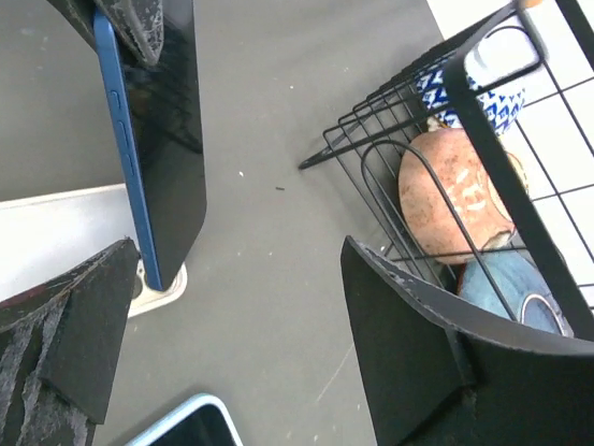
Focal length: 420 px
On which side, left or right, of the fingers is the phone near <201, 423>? left
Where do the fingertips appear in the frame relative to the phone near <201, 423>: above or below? above
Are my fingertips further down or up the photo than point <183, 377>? up
